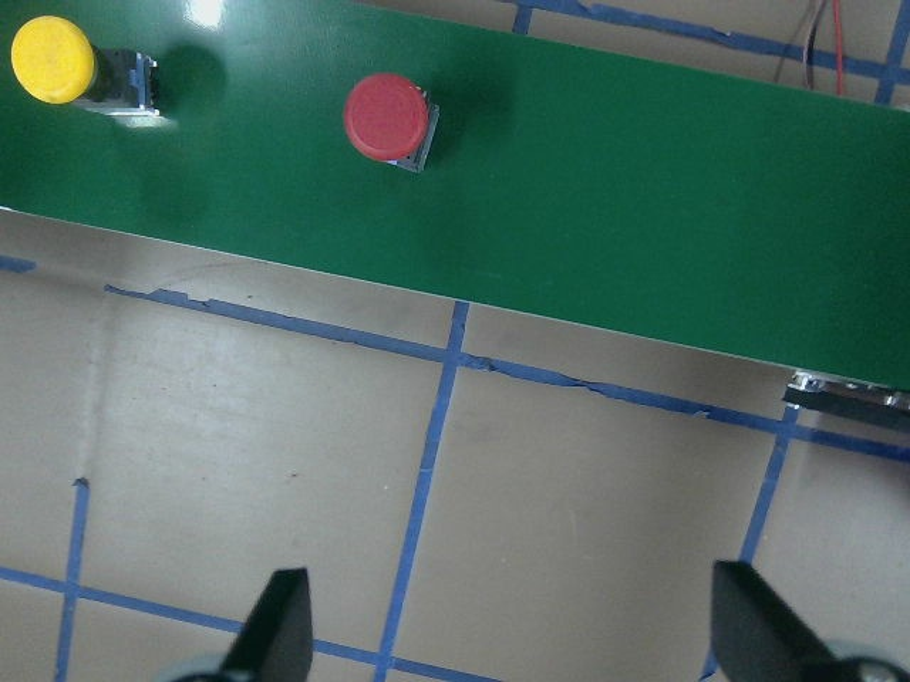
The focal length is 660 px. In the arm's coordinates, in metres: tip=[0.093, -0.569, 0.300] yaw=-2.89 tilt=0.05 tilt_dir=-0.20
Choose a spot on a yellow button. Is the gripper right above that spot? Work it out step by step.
Yellow button: at (54, 58)
Spot straight below the gripper: (495, 384)
Error right in the image ≈ -0.204 m
Error up in the image ≈ 0.182 m
Image right, in the arm's axes = (cos(yaw), sin(yaw)) = (cos(-2.89), sin(-2.89)) = (-0.969, -0.249)
Image up, in the arm's axes = (-sin(yaw), cos(yaw)) = (0.249, -0.969)
Move = error right × image right + error up × image up = -0.204 × (-0.969, -0.249) + 0.182 × (0.249, -0.969) = (0.243, -0.126) m
Target = tip + move = (0.093, -0.569) + (0.243, -0.126) = (0.336, -0.695) m
Length of the move = √(0.243² + (-0.126)²) = 0.274 m
Lined up (within 0.02 m)? 0.274 ≥ 0.02, so no
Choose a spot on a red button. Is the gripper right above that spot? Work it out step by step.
Red button: at (384, 117)
Spot straight below the gripper: (495, 384)
Error right in the image ≈ -0.050 m
Error up in the image ≈ 0.149 m
Image right, in the arm's axes = (cos(yaw), sin(yaw)) = (cos(-2.89), sin(-2.89)) = (-0.969, -0.249)
Image up, in the arm's axes = (-sin(yaw), cos(yaw)) = (0.249, -0.969)
Move = error right × image right + error up × image up = -0.050 × (-0.969, -0.249) + 0.149 × (0.249, -0.969) = (0.086, -0.132) m
Target = tip + move = (0.093, -0.569) + (0.086, -0.132) = (0.179, -0.701) m
Length of the move = √(0.086² + (-0.132)²) = 0.158 m
Lined up (within 0.02 m)? 0.158 ≥ 0.02, so no
